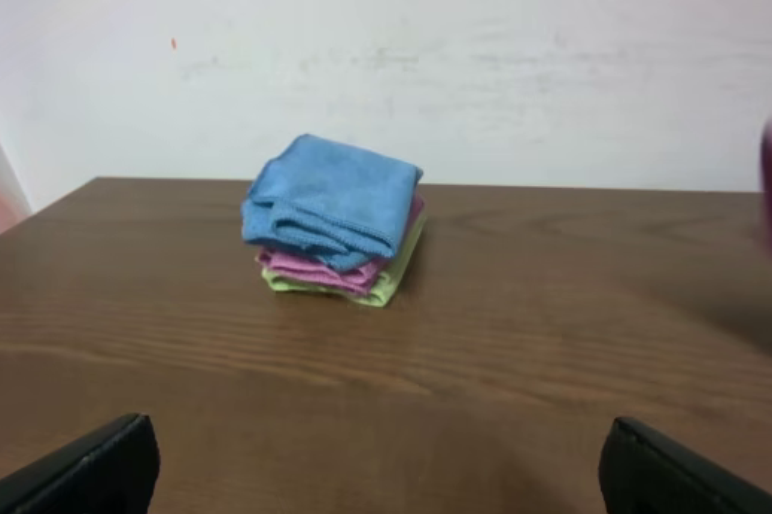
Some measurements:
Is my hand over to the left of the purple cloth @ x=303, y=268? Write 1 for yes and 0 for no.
0
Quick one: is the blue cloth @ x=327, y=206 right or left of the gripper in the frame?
left
